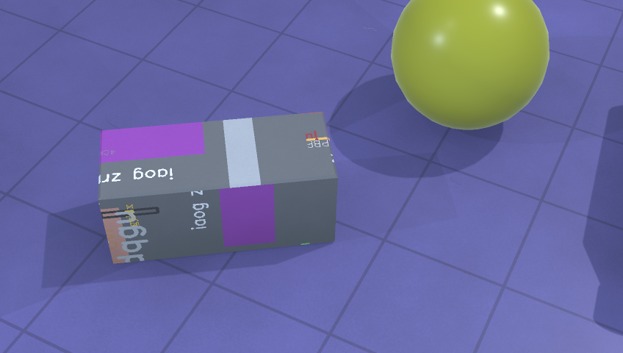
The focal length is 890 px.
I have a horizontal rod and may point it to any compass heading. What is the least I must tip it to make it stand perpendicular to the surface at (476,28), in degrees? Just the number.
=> 53
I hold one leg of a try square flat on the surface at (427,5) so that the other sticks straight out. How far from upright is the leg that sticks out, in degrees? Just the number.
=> 36
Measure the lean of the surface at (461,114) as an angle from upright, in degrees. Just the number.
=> 13
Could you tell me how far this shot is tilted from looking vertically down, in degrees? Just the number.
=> 44
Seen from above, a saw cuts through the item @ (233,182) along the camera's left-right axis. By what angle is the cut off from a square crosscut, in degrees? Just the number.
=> 81
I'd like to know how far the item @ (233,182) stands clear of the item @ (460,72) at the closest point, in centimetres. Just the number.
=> 4.1
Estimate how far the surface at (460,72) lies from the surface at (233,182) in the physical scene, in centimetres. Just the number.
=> 9.7
